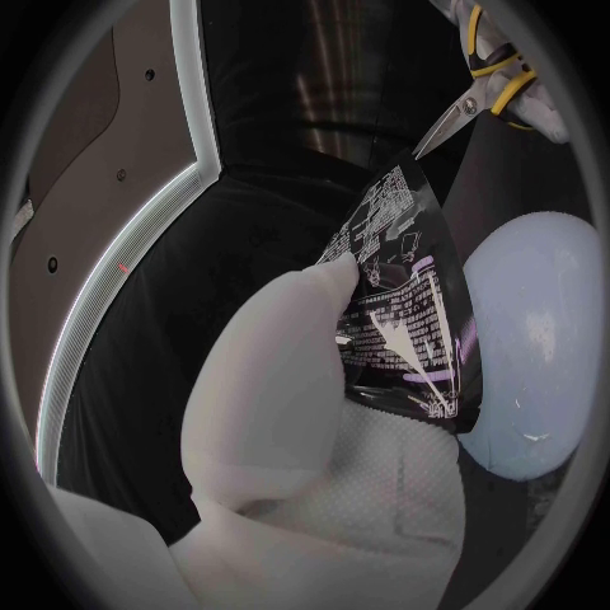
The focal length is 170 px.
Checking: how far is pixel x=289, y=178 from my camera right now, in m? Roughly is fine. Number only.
1.21
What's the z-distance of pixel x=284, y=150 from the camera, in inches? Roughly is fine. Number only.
42
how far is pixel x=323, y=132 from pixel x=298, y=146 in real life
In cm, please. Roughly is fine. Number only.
20
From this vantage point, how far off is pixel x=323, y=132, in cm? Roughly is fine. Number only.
91
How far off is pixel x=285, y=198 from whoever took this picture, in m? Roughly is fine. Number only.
1.16
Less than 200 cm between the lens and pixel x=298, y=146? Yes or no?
yes
